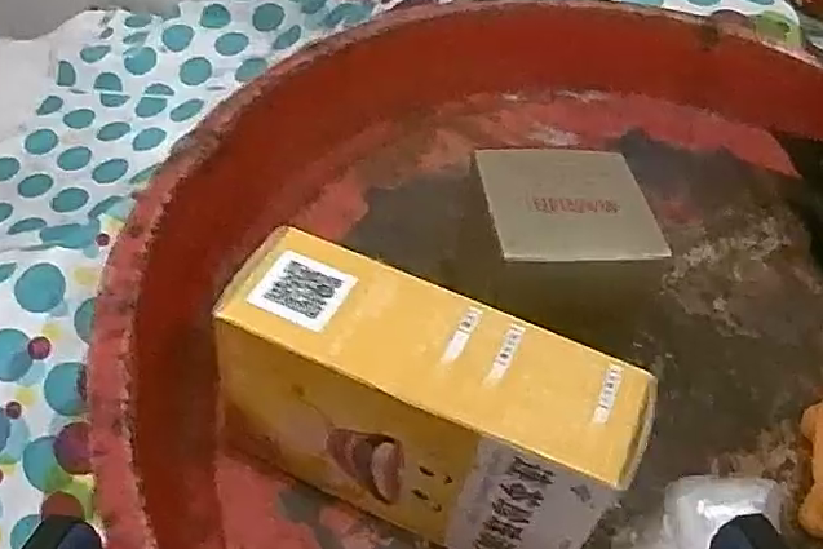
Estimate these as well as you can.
At full length, the long yellow carton measures close to 0.085m.
Looking through the camera, the small gold box at (x=563, y=238) is about 0.190m away.
The long yellow carton sits 0.144m from the camera.
